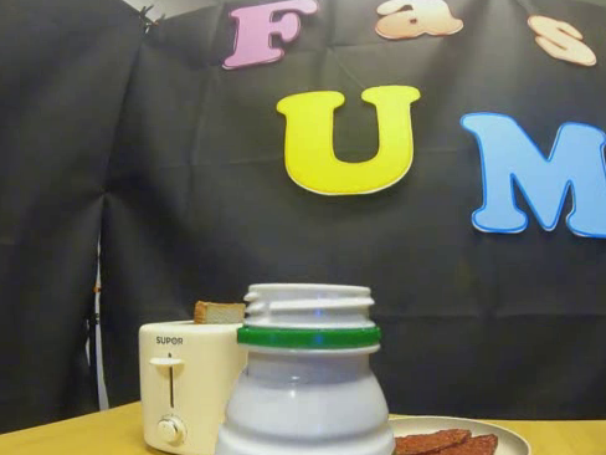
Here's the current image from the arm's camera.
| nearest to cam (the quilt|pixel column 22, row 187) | Quilt not visible. |
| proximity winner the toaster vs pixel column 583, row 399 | The toaster. |
